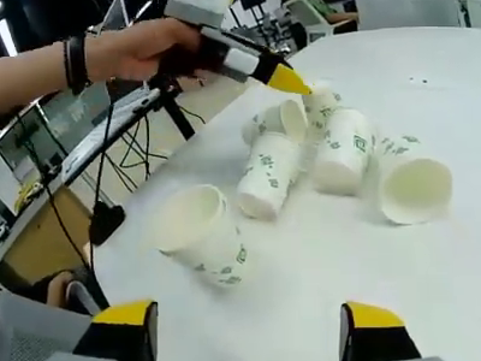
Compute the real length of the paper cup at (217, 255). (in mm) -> Around 92 mm, longest side.
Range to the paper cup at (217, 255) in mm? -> 199 mm.
